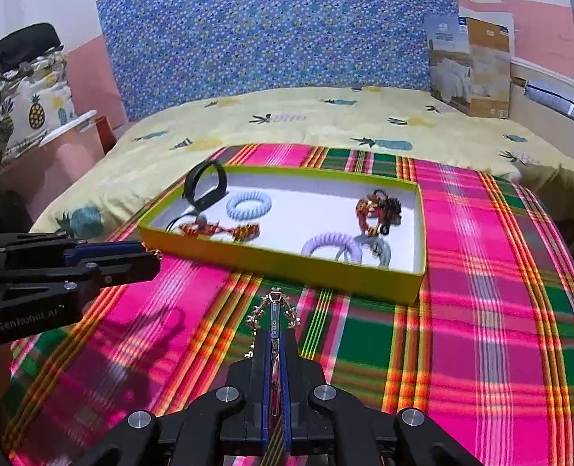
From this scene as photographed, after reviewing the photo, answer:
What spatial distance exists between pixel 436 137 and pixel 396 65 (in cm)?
84.1

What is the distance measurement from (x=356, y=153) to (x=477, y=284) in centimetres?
30.0

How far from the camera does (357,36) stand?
1.192 metres

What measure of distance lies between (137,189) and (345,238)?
0.533 metres

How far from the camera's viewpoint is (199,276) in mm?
248

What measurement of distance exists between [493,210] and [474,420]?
0.914 ft

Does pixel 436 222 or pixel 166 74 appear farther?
pixel 166 74

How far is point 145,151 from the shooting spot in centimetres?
82.6

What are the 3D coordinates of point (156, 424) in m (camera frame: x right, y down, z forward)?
(-0.035, 0.050, 0.057)

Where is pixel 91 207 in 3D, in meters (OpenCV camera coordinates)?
(-0.481, -0.078, 0.578)

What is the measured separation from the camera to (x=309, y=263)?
215 mm

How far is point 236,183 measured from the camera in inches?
15.03

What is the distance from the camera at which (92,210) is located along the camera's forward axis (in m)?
0.575

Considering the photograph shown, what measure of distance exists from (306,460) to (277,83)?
1.528 meters

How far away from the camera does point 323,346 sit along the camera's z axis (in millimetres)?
184

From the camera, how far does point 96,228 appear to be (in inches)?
22.74

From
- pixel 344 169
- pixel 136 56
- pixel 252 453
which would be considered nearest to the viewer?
pixel 252 453

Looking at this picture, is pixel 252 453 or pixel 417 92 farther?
pixel 417 92

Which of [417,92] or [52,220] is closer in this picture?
[52,220]

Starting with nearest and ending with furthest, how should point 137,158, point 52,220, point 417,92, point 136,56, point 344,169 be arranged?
point 344,169, point 52,220, point 137,158, point 136,56, point 417,92

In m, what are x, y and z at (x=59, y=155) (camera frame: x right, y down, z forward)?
(-0.833, -0.323, 0.769)

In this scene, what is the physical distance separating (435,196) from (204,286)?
29.9cm

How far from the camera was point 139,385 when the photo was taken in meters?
0.162
